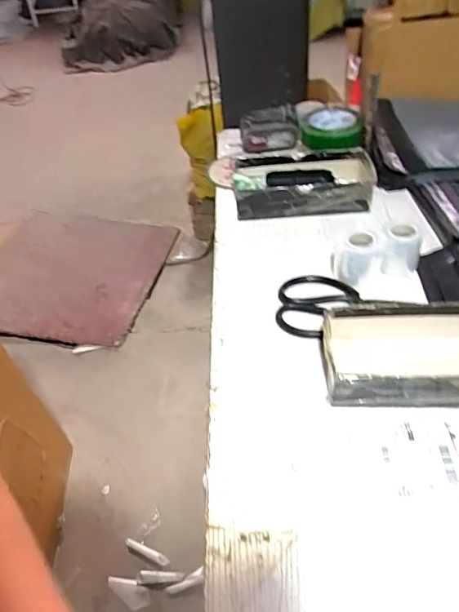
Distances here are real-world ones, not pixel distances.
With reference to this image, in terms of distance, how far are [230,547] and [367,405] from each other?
0.200 meters

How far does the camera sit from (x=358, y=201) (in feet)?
2.426

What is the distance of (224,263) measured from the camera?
699 millimetres

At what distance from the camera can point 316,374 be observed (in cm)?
54.1

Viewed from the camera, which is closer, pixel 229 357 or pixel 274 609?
pixel 274 609

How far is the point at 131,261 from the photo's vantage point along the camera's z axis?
1.988 m

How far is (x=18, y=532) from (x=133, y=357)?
1326mm

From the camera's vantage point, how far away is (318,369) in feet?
1.793

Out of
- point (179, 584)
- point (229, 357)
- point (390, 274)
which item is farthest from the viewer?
point (179, 584)

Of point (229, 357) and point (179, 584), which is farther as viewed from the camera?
point (179, 584)

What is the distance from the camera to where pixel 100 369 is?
63.55 inches

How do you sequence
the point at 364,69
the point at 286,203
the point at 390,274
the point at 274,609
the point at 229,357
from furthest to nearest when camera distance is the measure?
the point at 364,69, the point at 286,203, the point at 390,274, the point at 229,357, the point at 274,609

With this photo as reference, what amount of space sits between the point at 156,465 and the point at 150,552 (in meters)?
0.238

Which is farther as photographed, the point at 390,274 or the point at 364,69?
the point at 364,69

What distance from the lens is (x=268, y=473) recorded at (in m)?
0.466

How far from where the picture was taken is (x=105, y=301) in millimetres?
1838

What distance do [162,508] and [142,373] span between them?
18.90 inches

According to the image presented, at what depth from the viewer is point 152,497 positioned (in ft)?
4.205

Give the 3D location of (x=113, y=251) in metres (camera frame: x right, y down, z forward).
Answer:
(-0.505, -0.236, 2.022)

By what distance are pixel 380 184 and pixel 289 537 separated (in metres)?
0.616

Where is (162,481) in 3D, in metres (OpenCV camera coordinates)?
(-0.189, 0.495, 1.311)

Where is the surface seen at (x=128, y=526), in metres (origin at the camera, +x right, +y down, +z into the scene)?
(-0.266, 0.582, 1.228)

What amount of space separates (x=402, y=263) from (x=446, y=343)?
0.126 meters
